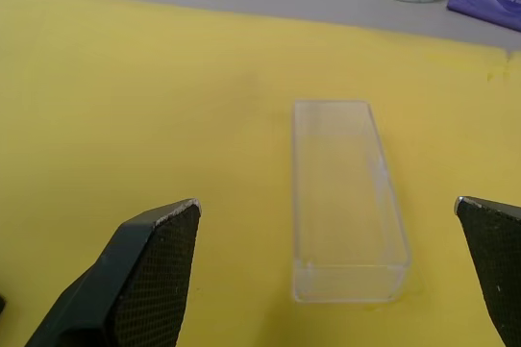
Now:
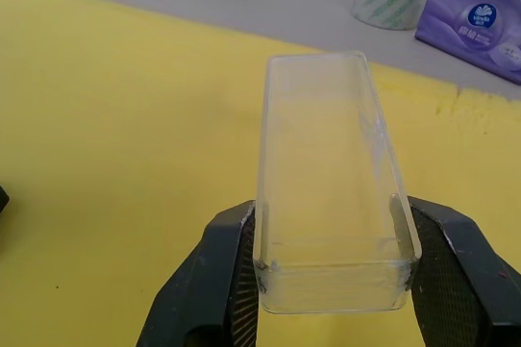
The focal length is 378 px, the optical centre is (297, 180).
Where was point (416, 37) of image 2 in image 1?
[448, 8]
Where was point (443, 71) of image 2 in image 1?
[484, 38]
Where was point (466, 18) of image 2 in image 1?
out of view
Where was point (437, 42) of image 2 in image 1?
[473, 10]
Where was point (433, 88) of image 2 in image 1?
[478, 55]
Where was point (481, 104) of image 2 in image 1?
out of view
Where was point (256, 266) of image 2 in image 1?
moved
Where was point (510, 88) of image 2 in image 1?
out of view
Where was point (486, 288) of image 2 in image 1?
on the gripper
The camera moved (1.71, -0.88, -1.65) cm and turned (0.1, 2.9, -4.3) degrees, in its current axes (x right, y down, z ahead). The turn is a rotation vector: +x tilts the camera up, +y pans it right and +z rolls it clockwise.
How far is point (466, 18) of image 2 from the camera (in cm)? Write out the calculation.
Same point in image 1: out of view, so can't triangulate
Depth by eye: about 33.9 cm
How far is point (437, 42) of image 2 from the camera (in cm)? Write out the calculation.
Same point in image 1: (473, 10)
Lens distortion: small
Corrected for the turn = (473, 10) rotated by (-0.1, -2.9, 4.3) degrees = (462, 27)
Shift in x = 462 - 437 = 25 px
Pixels from centre = 462 - 297 = 165 px
Depth = (focal length * move right - pixels from centre * move ahead) / shift = (378 * 1.71 - 165 * (-1.65)) / 25 = (646.38 - (-272.25)) / 25 = 918.63 / 25 = 36.7 cm
